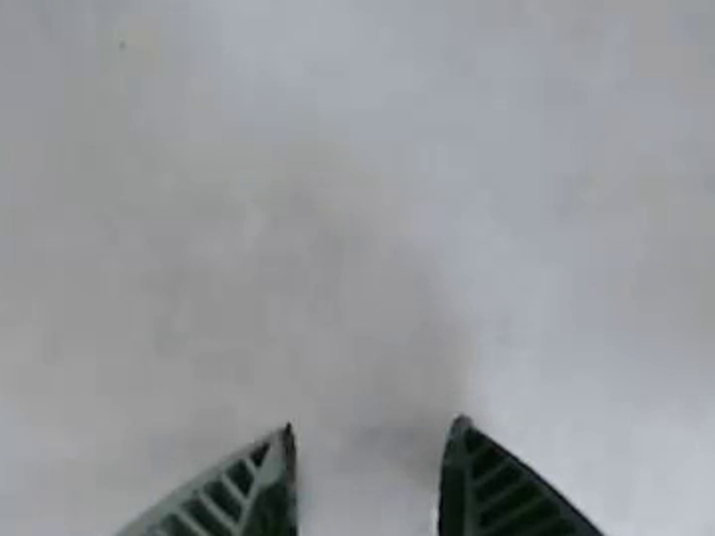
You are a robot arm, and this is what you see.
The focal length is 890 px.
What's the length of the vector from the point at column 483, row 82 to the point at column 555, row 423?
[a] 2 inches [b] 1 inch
a
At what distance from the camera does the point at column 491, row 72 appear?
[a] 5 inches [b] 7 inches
a
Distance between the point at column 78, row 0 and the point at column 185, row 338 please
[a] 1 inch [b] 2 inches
b
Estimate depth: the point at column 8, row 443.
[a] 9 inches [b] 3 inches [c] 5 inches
c
